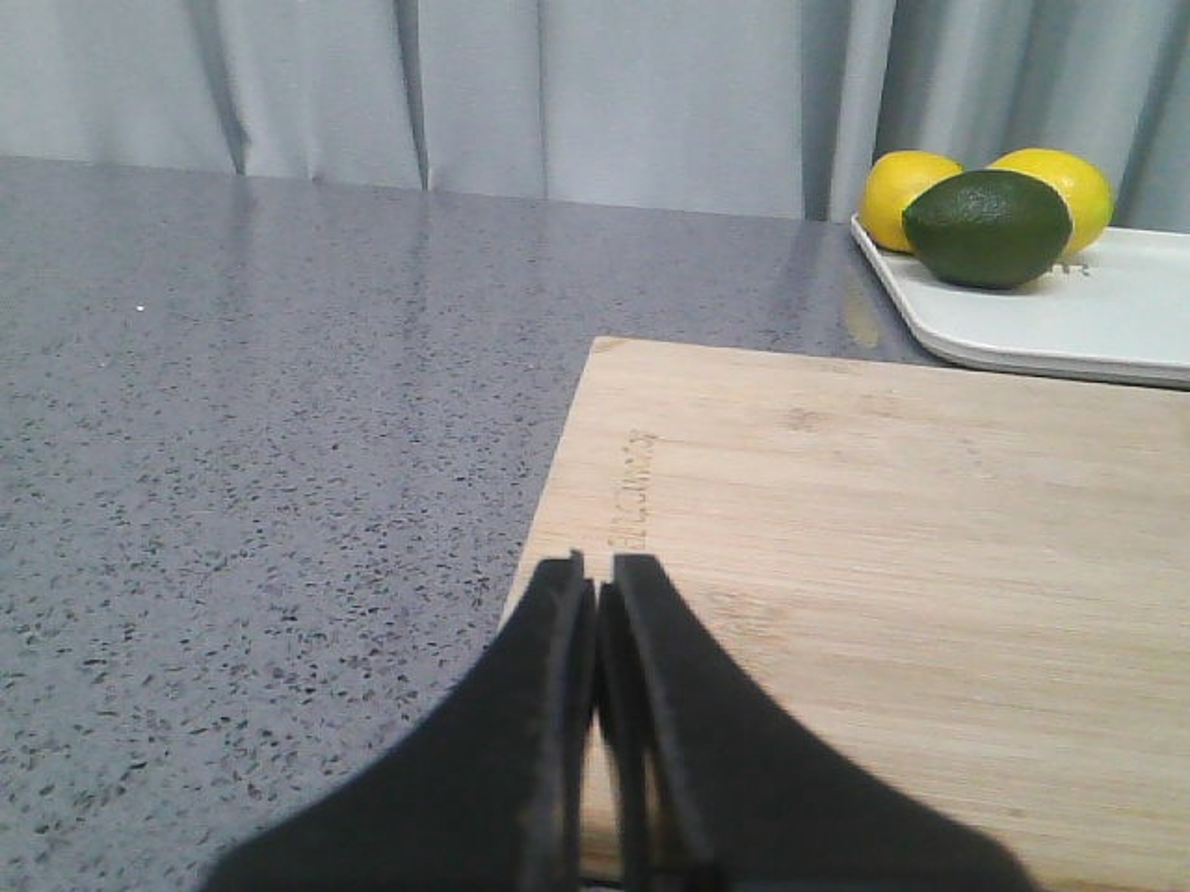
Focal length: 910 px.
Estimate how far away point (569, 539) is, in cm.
24.1
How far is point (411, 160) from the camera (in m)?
0.665
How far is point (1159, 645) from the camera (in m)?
0.217
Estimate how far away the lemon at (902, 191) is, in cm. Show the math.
Physical size ~ 6.0 cm
Opposite edges: (873, 239), (927, 152)
Size in pixels = sqrt((927 - 873)**2 + (239 - 152)**2) = 102 px
Depth = focal length * physical size / size in pixels = 910 * 6.0 / 102 = 53.5 cm
